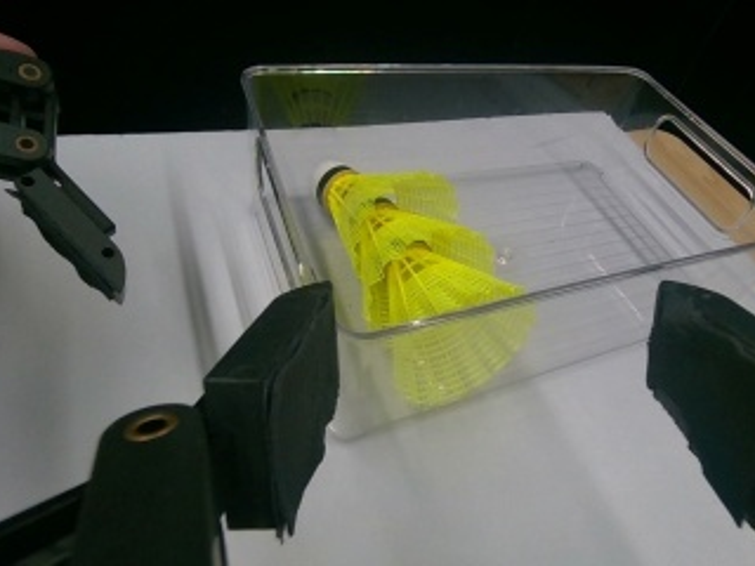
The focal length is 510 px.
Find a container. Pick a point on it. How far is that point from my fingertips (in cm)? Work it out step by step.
Where the fingertips would meet: at (489, 322), depth ≈ 11.2 cm
Container: at (614, 201), depth ≈ 37.5 cm
Ahead = object depth − fingertip depth = 37.5 − 11.2 = 26.3 cm
Right of the fingertips ≈ 11.3 cm
Down from the fingertips ≈ -6.9 cm
Straight-line distance = √(ahead² + right² + down²) = √(26.3² + 11.3² + (-6.9)²) = 29.4 cm
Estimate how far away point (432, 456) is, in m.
0.215
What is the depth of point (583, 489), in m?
0.221
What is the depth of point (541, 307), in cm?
18.6
